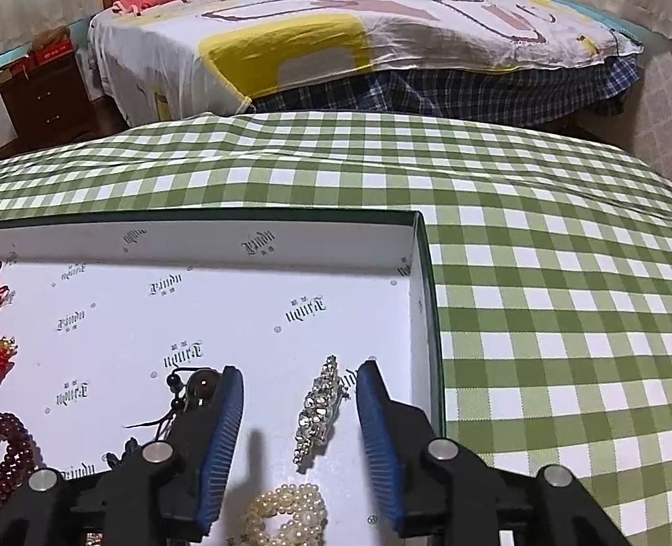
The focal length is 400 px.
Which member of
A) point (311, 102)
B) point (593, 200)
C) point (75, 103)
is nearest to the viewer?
point (593, 200)

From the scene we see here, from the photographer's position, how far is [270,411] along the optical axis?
144 millimetres

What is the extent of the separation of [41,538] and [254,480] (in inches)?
3.53

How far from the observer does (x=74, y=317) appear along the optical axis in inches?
7.02

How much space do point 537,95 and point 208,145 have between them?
74.2cm

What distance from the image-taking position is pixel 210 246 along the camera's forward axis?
7.68 inches

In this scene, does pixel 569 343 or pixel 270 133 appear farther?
pixel 270 133

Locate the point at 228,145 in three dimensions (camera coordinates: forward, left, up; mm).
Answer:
(333, 95, 116)

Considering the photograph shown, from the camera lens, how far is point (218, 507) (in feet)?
0.24

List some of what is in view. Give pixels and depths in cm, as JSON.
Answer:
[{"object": "rhinestone hair clip", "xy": [319, 407], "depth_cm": 14.0}, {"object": "green checked desk", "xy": [598, 322], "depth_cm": 16.8}]

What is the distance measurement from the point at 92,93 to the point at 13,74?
545 millimetres

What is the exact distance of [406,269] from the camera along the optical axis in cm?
19.1

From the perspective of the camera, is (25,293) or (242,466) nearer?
(242,466)

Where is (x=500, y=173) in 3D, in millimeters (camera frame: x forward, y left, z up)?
(298, -137, 81)

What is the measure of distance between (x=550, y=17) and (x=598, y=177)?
0.89 metres

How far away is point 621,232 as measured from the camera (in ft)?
0.71

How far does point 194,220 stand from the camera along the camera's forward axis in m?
0.19

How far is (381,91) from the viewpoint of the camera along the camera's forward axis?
1.600 ft
